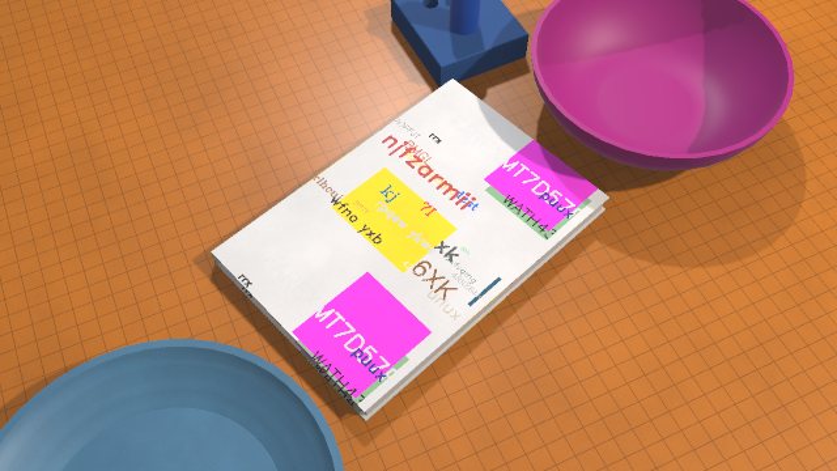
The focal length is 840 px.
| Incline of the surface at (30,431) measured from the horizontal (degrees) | 36° |
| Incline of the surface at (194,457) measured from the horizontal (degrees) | 0° |
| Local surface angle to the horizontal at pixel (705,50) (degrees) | 41° |
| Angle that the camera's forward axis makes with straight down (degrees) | 33° |
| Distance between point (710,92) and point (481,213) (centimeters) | 17.0 cm |
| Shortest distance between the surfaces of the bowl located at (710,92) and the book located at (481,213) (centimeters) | 1.4 cm |
